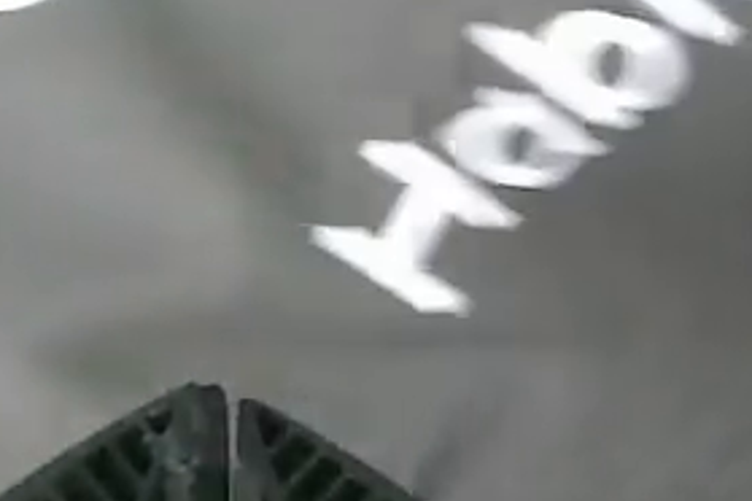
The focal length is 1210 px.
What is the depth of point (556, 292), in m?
0.169
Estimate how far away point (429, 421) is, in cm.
17.8
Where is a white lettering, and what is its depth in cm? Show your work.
Location: (440, 197)
Opposite edges: (377, 284), (452, 169)
Size in pixels = sqrt((452 - 377)^2 + (284 - 169)^2) = 137 px
True size: about 1.9 cm
Depth = focal length * true size / size in pixels = 1210 * 1.9 / 137 = 16.8 cm
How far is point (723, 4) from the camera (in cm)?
15.1
